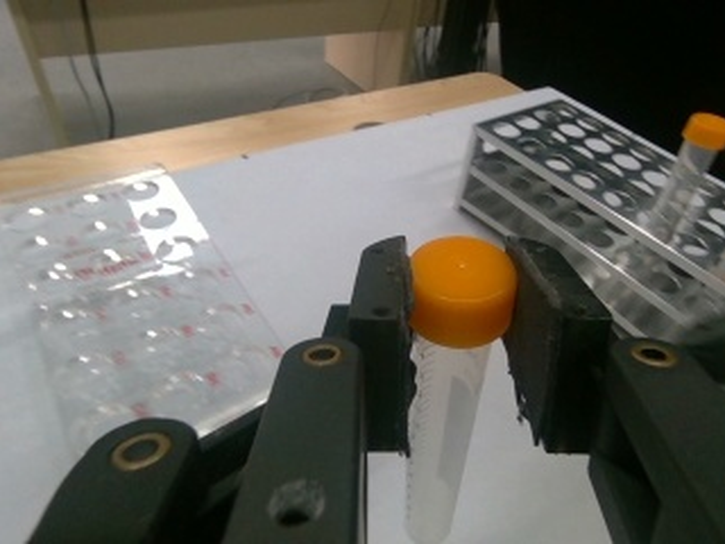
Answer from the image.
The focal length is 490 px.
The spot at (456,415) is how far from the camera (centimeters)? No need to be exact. About 10 centimeters
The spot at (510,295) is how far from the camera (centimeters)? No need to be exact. About 9 centimeters
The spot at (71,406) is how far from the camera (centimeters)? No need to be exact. About 17 centimeters
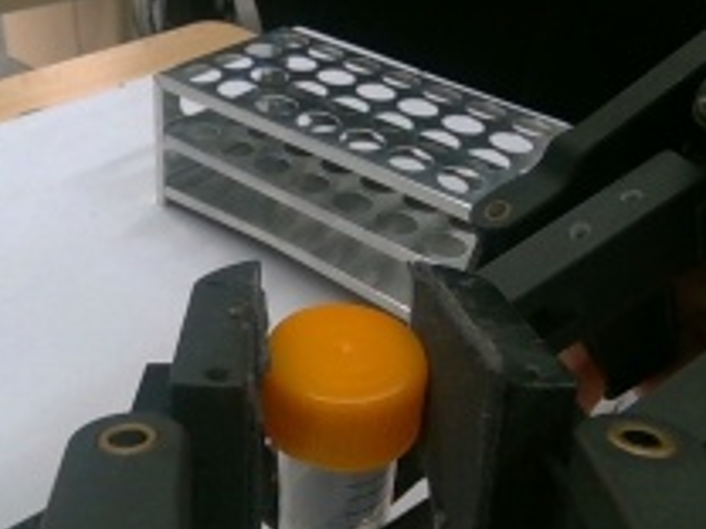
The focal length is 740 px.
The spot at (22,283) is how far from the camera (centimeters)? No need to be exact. About 32 centimeters
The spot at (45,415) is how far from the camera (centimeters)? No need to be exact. About 26 centimeters
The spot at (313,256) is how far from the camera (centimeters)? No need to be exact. About 34 centimeters
